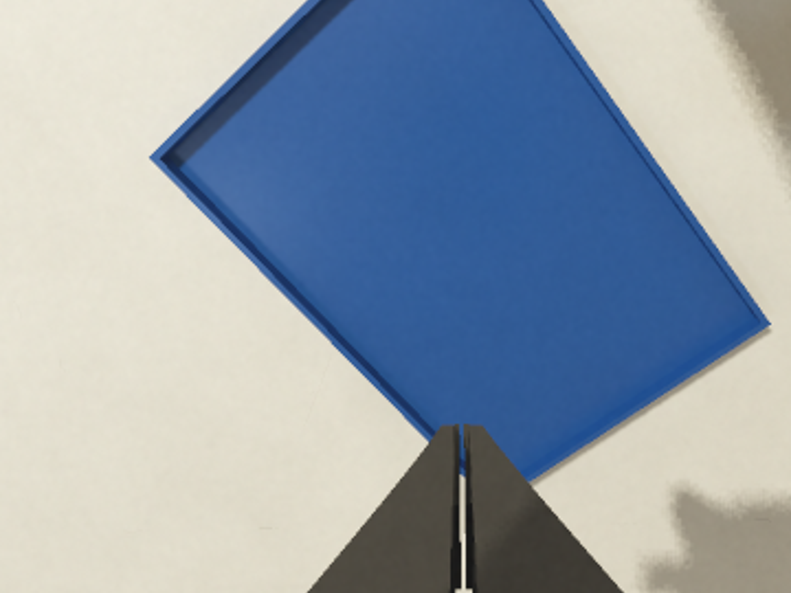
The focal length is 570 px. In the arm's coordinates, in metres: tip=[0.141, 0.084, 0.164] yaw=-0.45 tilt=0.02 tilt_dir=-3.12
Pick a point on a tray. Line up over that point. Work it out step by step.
Tray: pixel (460, 196)
Where the gripper would land: (466, 222)
Gap right in the image ≈ -0.003 m
Gap up in the image ≈ 0.013 m
Image right, in the arm's axes = (cos(yaw), sin(yaw)) = (cos(-0.45), sin(-0.45)) = (0.900, -0.435)
Image up, in the arm's axes = (-sin(yaw), cos(yaw)) = (0.435, 0.900)
Move = gap right * image right + gap up * image up = -0.003 * (0.900, -0.435) + 0.013 * (0.435, 0.900) = (0.003, 0.013) m
New position = tip + move = (0.141, 0.084) + (0.003, 0.013) = (0.144, 0.097) m
Distance to move = sqrt(0.003^2 + 0.013^2) = 0.013 m
Already lined up (within 0.02 m)? 0.013 < 0.02, so yes
